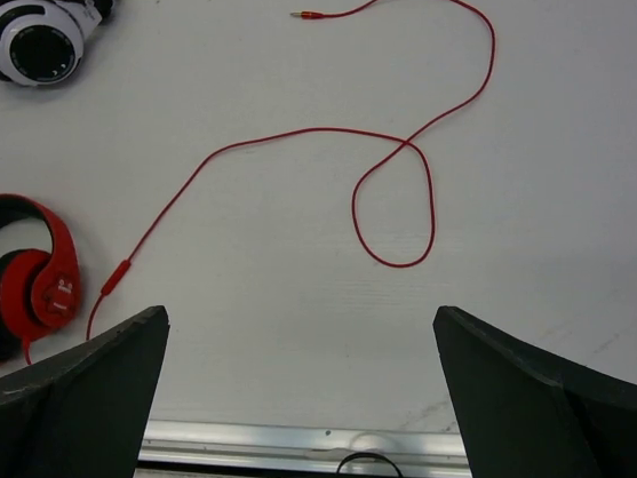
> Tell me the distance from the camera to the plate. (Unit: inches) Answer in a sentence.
This photo doesn't show any plate.
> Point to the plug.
(302, 15)
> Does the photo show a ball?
nope
